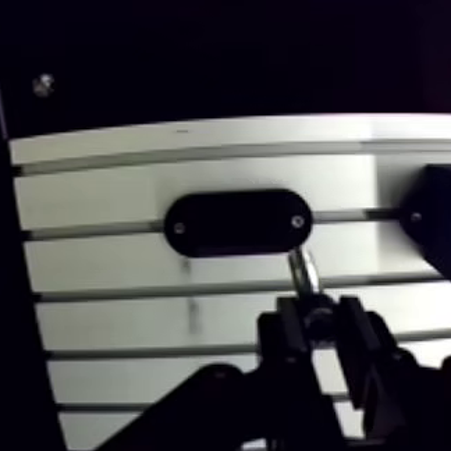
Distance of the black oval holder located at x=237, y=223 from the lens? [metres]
0.37 metres

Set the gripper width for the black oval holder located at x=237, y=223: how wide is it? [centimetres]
4 centimetres

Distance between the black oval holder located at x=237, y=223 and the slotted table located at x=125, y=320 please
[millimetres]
116 millimetres

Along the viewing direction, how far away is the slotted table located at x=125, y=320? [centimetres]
40 centimetres

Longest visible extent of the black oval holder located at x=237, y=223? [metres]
0.11 metres

